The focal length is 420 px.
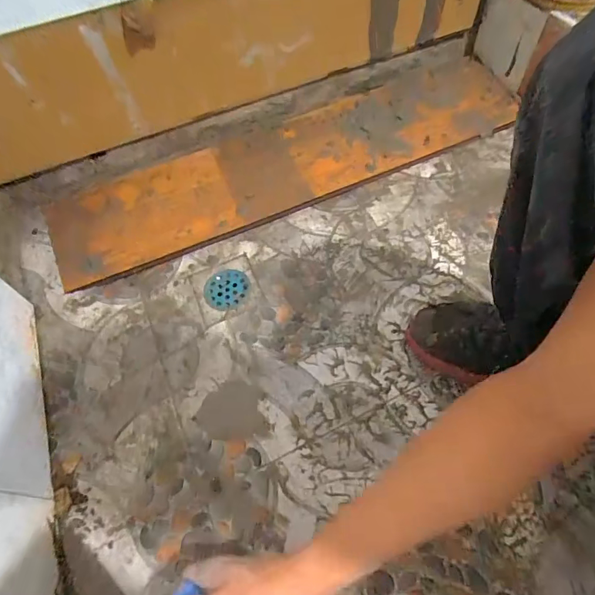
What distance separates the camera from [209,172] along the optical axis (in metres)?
0.73

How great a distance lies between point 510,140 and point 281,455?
70.1cm

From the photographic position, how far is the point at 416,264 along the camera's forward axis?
26.65 inches

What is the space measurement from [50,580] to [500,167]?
2.913ft

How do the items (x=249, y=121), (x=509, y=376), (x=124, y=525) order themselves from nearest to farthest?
(x=509, y=376)
(x=124, y=525)
(x=249, y=121)

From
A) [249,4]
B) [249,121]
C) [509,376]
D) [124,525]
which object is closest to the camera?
[509,376]

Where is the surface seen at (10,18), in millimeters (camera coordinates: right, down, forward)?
(-345, -337, 497)

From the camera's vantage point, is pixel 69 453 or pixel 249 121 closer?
pixel 69 453

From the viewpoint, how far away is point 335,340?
2.047 ft

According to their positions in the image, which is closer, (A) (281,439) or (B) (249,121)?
(A) (281,439)

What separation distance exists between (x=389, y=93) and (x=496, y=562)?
2.541ft

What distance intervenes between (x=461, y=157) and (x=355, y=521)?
65.5 cm

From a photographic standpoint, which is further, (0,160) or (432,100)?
(432,100)

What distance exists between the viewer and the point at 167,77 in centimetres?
66.7

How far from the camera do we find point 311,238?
0.71 metres

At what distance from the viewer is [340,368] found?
0.60 meters

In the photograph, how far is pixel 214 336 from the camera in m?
0.65

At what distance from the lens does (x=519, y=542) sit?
48.8 centimetres

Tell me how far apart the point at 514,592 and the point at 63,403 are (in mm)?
592

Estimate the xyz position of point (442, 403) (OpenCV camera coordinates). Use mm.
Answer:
(195, 140, 569)

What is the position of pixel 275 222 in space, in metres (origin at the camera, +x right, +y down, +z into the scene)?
(-0.038, -0.130, 0.725)

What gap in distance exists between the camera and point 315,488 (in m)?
0.53

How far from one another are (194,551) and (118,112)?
2.119ft
